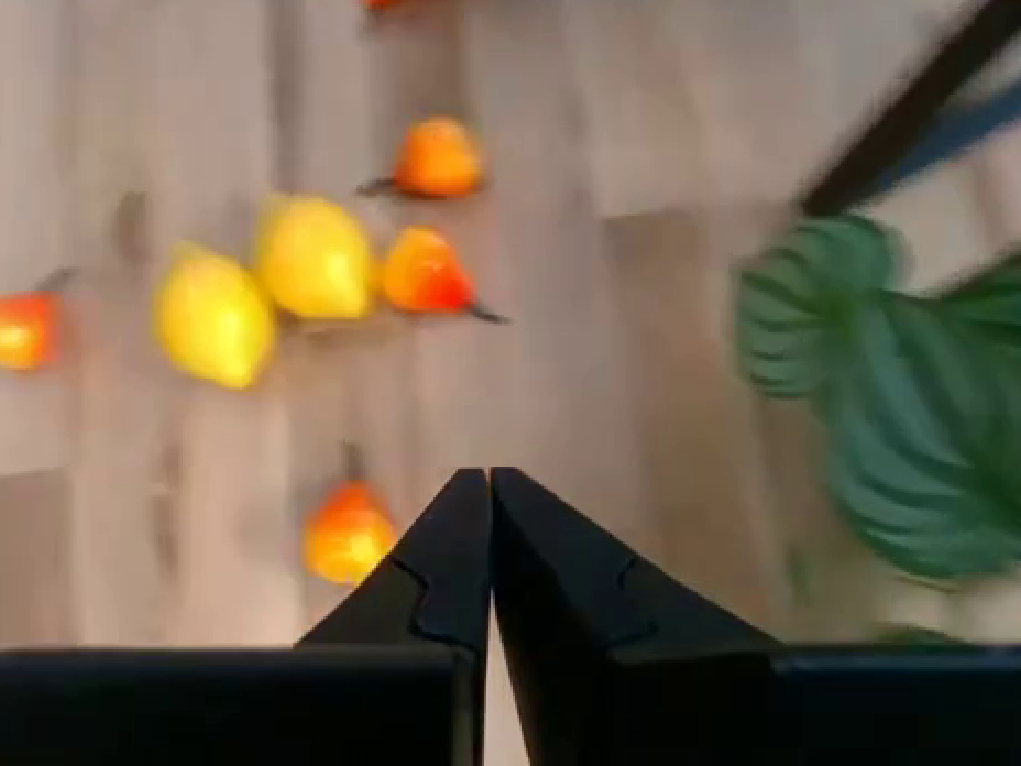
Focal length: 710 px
Checking: how far is the lemon near (212,304) from the orange pear-shaped toy fruit near (427,285) in mm?
77 mm
Hey, how wide's the lemon near (212,304) in mm?
44 mm
